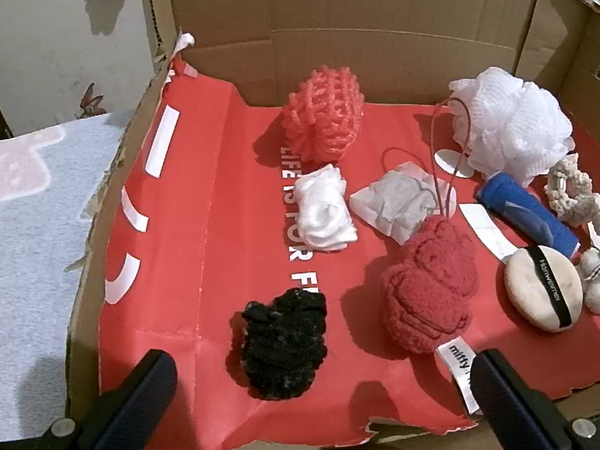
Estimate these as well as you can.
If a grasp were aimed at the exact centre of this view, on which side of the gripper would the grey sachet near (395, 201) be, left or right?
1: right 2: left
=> 1: right
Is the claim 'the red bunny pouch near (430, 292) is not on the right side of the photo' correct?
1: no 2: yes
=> 1: no
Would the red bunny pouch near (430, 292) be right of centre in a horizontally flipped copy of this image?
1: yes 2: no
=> 2: no
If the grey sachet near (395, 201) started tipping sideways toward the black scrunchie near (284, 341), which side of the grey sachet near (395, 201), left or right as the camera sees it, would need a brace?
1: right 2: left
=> 2: left
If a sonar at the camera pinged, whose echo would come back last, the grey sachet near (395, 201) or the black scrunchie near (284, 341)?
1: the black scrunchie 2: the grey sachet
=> 2: the grey sachet
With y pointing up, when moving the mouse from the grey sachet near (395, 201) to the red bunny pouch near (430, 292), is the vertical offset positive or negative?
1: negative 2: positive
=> 1: negative
